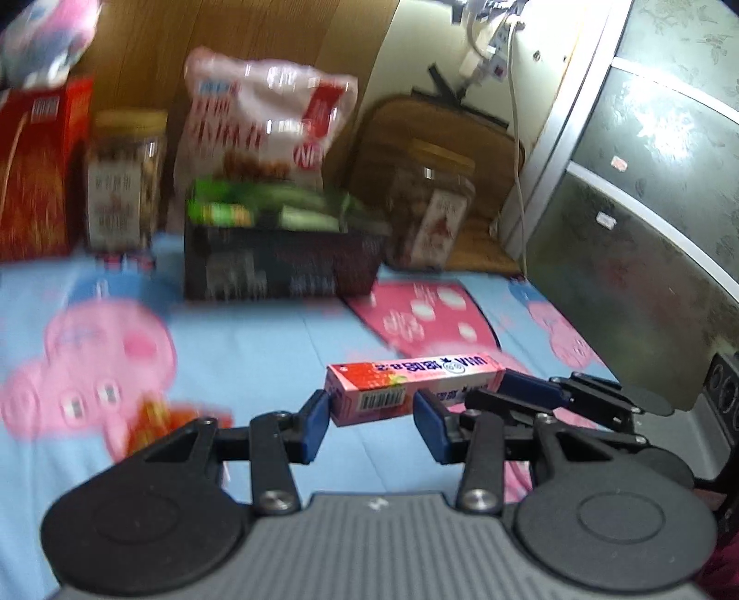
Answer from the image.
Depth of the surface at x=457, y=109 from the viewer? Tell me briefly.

Around 0.506 m.

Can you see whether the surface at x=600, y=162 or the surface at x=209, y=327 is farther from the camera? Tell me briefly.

I'd go with the surface at x=600, y=162.

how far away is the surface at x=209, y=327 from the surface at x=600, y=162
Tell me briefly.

Best guess: 0.711 m.

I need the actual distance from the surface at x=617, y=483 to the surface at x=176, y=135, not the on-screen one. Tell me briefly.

About 0.497 m, straight-line.

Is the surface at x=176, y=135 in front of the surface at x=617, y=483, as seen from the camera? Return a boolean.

False

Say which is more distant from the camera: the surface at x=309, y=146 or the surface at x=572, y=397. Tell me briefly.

the surface at x=309, y=146

